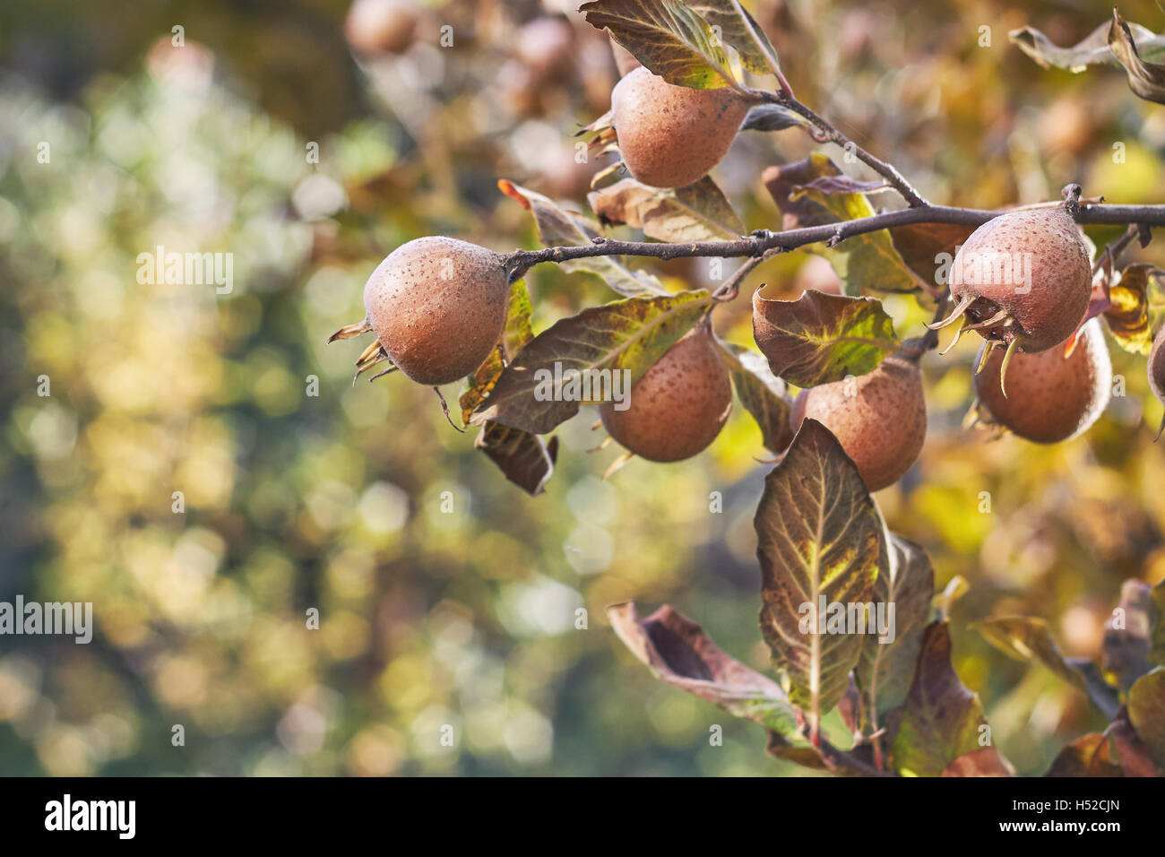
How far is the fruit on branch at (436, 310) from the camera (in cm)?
72.0
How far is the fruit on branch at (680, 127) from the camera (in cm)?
74.9
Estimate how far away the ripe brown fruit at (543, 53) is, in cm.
128.4
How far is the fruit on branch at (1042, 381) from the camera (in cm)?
76.8
